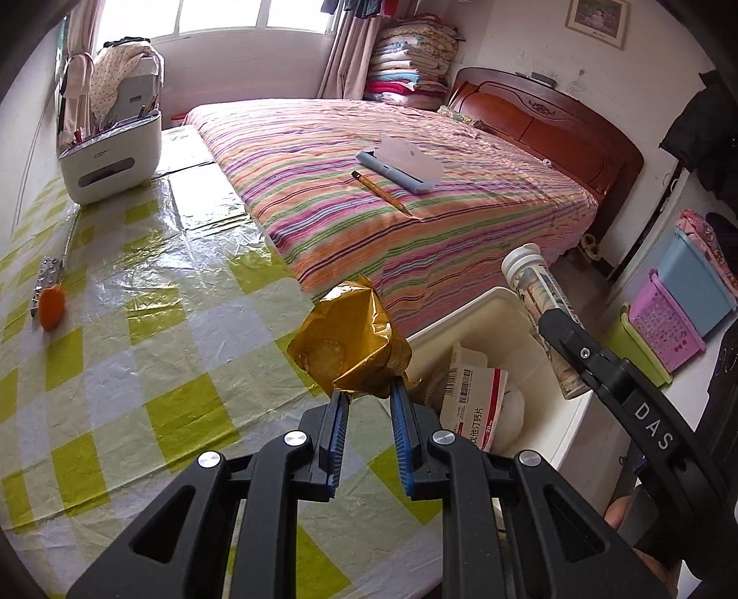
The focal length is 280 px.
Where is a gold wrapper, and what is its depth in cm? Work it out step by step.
Location: (347, 344)
Edge pixels: (318, 383), (388, 314)
Span in the image = sqrt((388 - 318)^2 + (383 - 314)^2) = 98 px
Actual span: about 4.5 cm
Distance from the camera = focal length * actual span / span in the image = 280 * 4.5 / 98 = 12.9 cm
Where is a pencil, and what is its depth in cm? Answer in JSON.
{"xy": [357, 175], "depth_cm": 42.0}
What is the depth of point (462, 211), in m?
0.449
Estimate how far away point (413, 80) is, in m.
1.784
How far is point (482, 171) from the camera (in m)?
0.679
